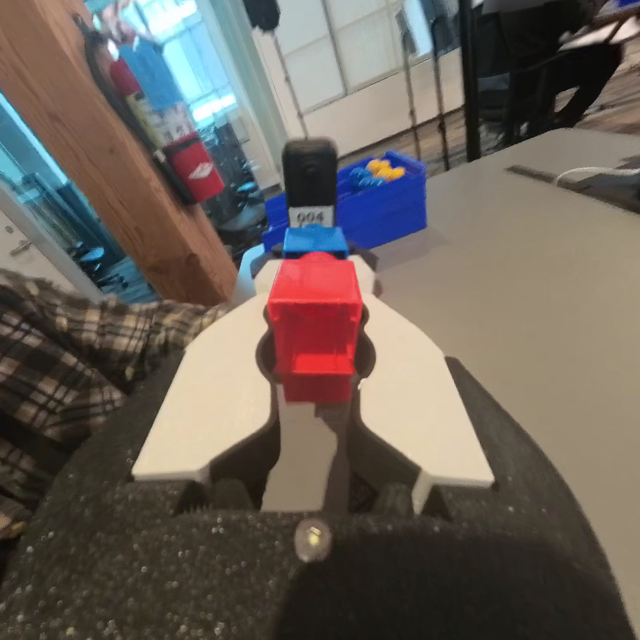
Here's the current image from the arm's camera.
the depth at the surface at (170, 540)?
~4.8 centimetres
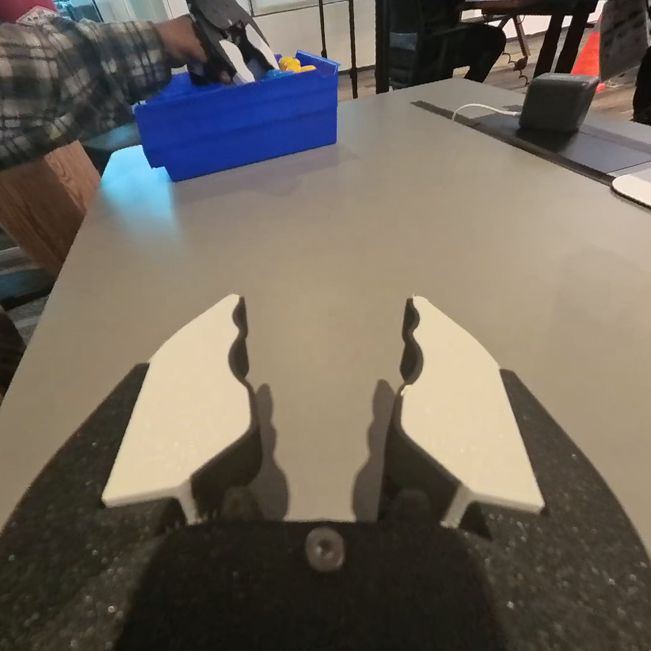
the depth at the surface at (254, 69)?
~51.7 centimetres
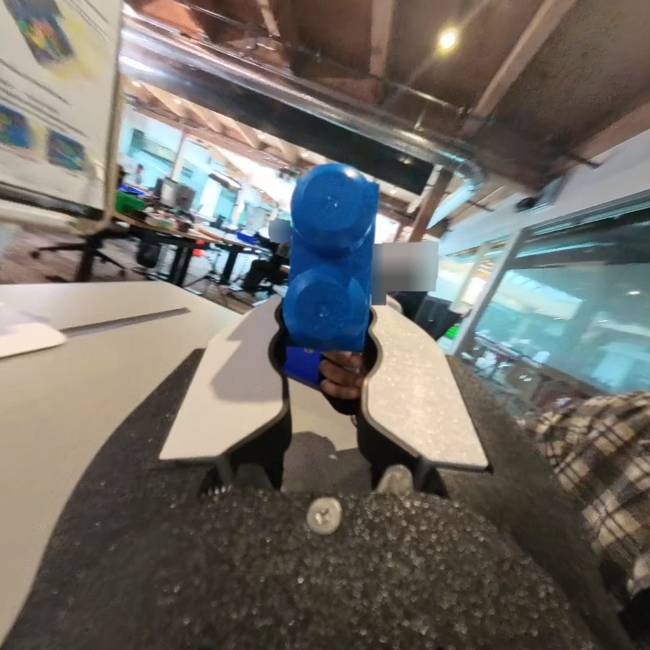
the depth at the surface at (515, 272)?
~363.0 centimetres
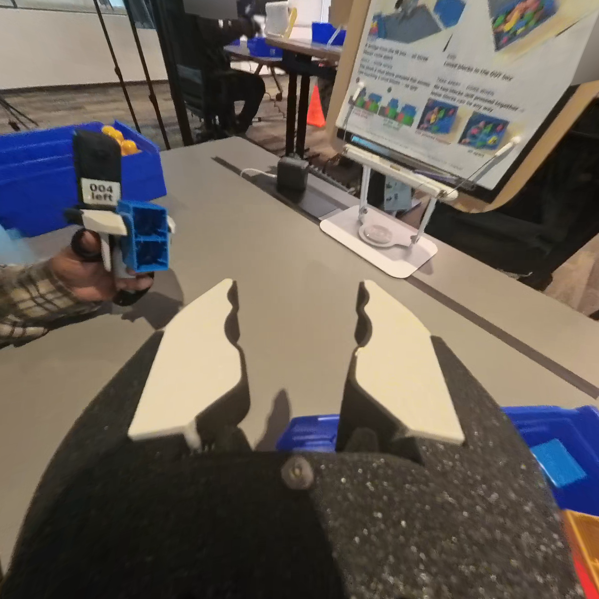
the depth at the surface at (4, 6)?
~282.2 centimetres
